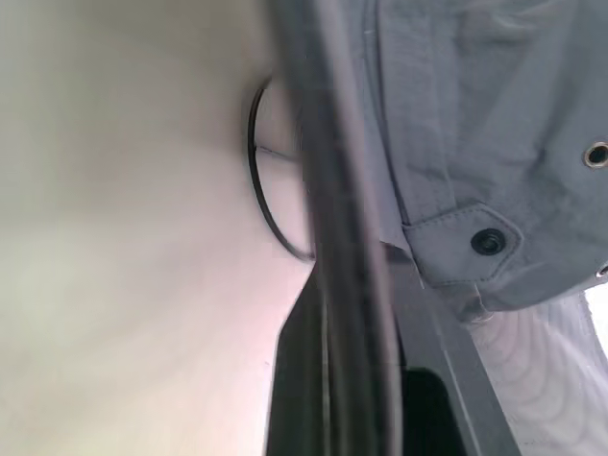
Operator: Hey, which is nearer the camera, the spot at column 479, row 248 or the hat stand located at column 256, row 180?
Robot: That would be the spot at column 479, row 248.
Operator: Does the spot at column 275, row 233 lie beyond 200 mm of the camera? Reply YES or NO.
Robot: YES
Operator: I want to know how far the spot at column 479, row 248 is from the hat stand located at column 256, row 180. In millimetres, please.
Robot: It's about 148 mm.
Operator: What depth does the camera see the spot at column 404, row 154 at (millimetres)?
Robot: Close to 111 mm.
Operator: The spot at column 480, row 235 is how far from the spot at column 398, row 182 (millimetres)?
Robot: Best guess: 32 mm.
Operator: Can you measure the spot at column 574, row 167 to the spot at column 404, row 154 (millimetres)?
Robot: Somewhere around 48 mm.
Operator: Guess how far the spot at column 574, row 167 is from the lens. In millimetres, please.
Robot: Maybe 108 mm.
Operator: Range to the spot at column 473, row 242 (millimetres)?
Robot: 119 mm or so.
